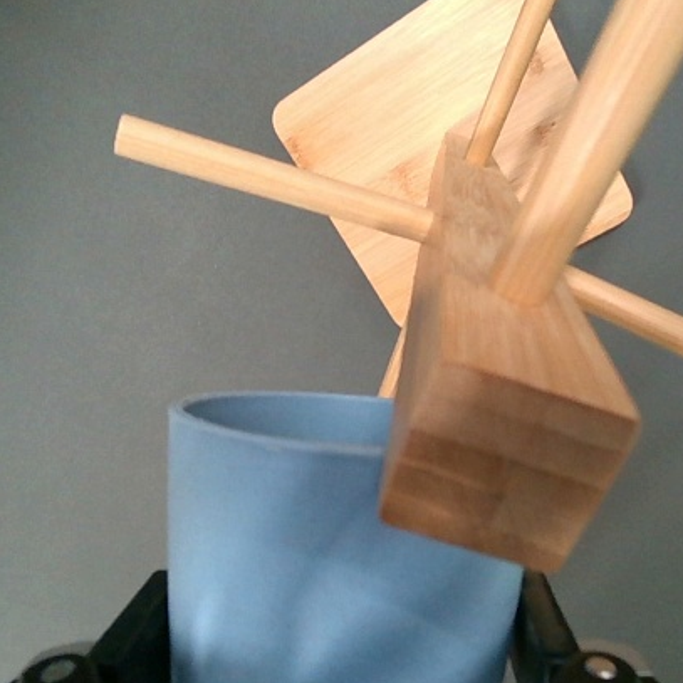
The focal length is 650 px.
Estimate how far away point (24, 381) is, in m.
0.483
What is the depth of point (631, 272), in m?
0.408
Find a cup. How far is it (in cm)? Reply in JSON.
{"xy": [341, 638], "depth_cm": 10.8}
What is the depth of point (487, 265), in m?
0.112
